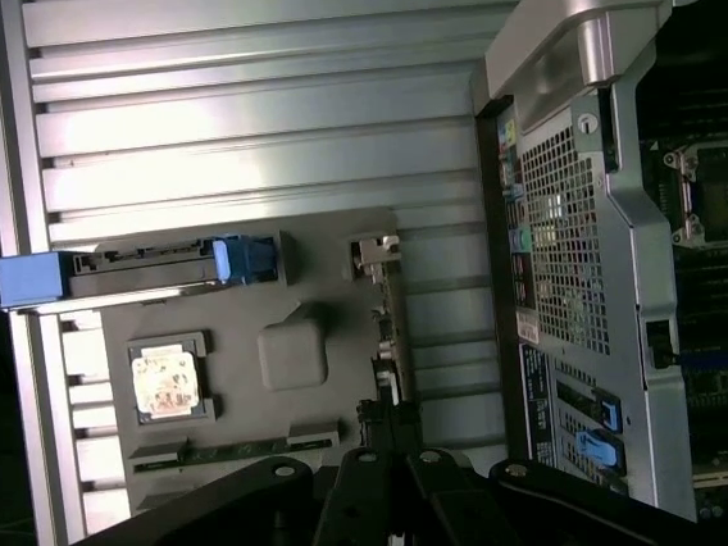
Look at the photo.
From the camera's point of view, is pixel x=599, y=438 or pixel x=9, y=183 farther away? pixel x=9, y=183
Say the depth of pixel x=664, y=122. I need it in millimetres. A rough figure will do. 351
Checking: how far is pixel x=64, y=424 from my camera right now, in millimetres? A rough figure will do. 368
depth from camera for pixel x=242, y=74
I need it in millimetres. A rough figure will do. 364
How far back from the lens is pixel x=321, y=27, in millimetres? A rough figure will do. 364
Estimate the distance from the camera to pixel x=132, y=99. I need it in millimetres. A rough figure will do. 365
Let me check the distance from pixel x=599, y=438 to pixel x=132, y=99. I need it in millimetres. A rough figure will do. 371
